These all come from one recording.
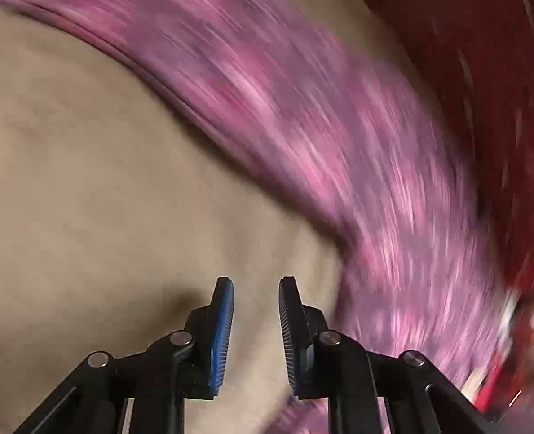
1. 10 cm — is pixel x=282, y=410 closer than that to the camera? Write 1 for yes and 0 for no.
0
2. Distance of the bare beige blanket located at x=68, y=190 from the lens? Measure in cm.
Somewhere near 9.5 cm.
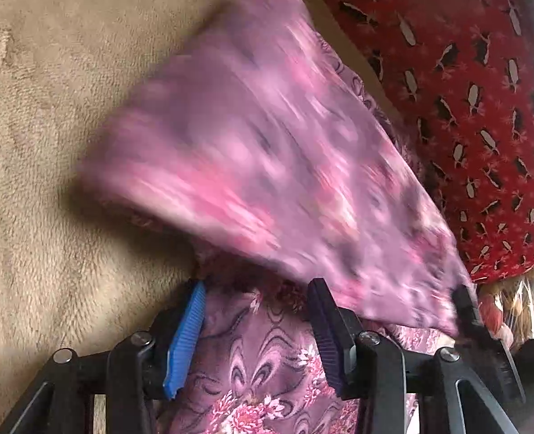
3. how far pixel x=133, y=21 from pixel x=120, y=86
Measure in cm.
They're about 4.0 cm apart.
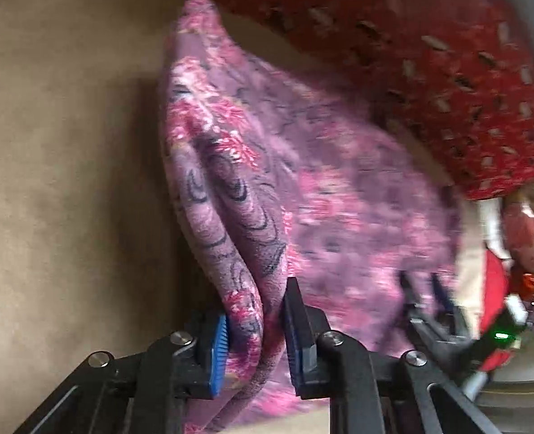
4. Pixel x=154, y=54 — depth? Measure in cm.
I'd say 19.5 cm.
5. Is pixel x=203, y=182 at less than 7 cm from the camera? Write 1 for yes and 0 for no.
0
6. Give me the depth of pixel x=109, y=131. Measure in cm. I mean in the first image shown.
10.4 cm or so.
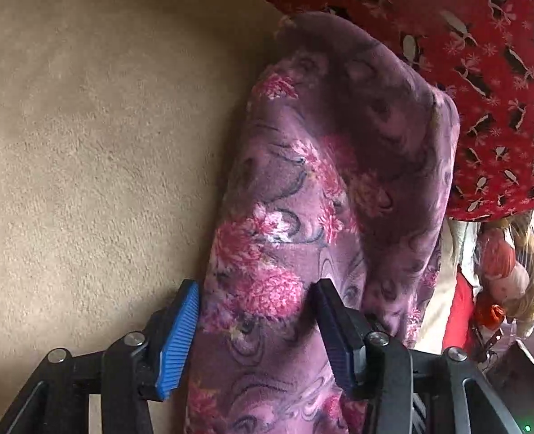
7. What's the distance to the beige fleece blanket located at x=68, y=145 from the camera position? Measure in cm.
Estimated at 9.6 cm.
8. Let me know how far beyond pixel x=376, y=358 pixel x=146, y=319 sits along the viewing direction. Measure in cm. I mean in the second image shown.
Around 3.1 cm, I think.
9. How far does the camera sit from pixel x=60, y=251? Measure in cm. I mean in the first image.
Maybe 9.2 cm.
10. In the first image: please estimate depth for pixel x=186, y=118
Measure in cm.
About 12.5 cm from the camera.
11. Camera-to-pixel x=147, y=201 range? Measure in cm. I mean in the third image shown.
About 17.0 cm from the camera.
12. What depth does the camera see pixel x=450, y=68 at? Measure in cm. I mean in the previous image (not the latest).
I'd say 23.5 cm.
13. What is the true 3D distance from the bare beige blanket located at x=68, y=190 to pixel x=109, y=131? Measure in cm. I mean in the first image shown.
About 3.1 cm, straight-line.
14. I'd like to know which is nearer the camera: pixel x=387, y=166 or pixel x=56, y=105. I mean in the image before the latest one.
The closer one is pixel x=56, y=105.
